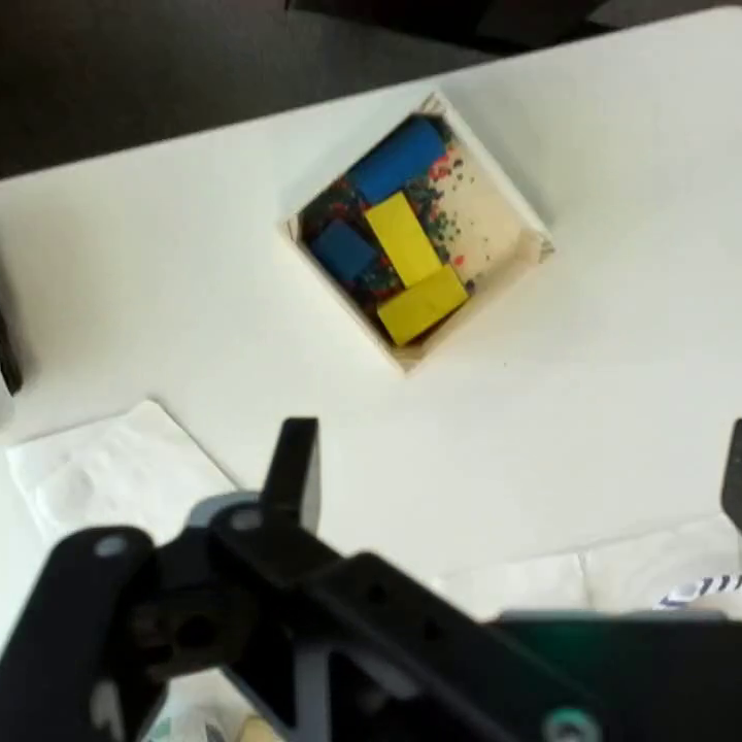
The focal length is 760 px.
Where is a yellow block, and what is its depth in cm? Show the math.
Position in the image: (393, 217)
Opposite edges: (382, 202), (425, 277)
Span in the image = √((425 − 382)² + (277 − 202)²) = 86 px
Physical span ≈ 5.7 cm
Distance from the camera = focal length × physical span / span in the image = 760 × 5.7 / 86 = 50.4 cm
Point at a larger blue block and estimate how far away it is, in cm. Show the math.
Position in the image: (401, 158)
Opposite edges: (360, 191), (437, 132)
Span in the image = √((437 − 360)² + (191 − 132)²) = 97 px
Physical span ≈ 6.2 cm
Distance from the camera = focal length × physical span / span in the image = 760 × 6.2 / 97 = 48.6 cm
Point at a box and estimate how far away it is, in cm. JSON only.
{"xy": [488, 235], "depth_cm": 52.3}
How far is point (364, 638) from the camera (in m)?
0.083
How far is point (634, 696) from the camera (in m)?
0.083
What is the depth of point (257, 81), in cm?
120.3
